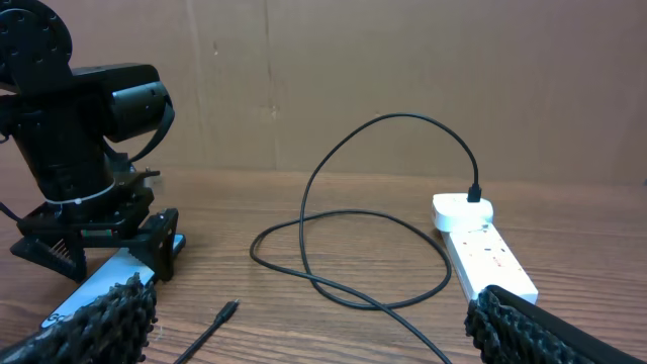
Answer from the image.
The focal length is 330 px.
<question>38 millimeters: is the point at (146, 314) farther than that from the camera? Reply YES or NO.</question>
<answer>YES.</answer>
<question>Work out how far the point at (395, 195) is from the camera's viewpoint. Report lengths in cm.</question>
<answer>54.0 centimeters from the camera.</answer>
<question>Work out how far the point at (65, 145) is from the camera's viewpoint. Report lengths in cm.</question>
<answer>Looks like 27.8 centimeters.</answer>
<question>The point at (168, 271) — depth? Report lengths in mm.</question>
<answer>363 millimeters or so.</answer>
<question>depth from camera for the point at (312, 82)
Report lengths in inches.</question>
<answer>Estimated at 22.7 inches.</answer>
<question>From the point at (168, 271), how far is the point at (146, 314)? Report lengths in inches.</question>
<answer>Best guess: 12.0 inches.</answer>
